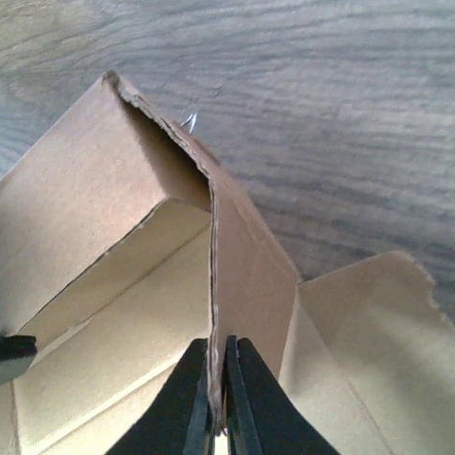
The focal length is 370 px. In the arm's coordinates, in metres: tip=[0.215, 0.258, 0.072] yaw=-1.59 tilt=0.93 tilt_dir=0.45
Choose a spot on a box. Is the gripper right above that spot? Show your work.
Box: pixel (118, 248)
Going straight down, the gripper lands at: (299, 363)
Offset right in the picture ≈ -0.012 m
Offset up in the picture ≈ 0.025 m
Picture right, in the arm's axes = (cos(yaw), sin(yaw)) = (cos(-1.59), sin(-1.59)) = (-0.019, -1.000)
Picture up, in the arm's axes = (-sin(yaw), cos(yaw)) = (1.000, -0.019)
Move = offset right × picture right + offset up × picture up = -0.012 × (-0.019, -1.000) + 0.025 × (1.000, -0.019) = (0.025, 0.012) m
New position = tip + move = (0.215, 0.258) + (0.025, 0.012) = (0.240, 0.270) m
Distance to move = √(0.025² + 0.012²) = 0.028 m
Lined up (within 0.02 m)? 0.028 ≥ 0.02, so no
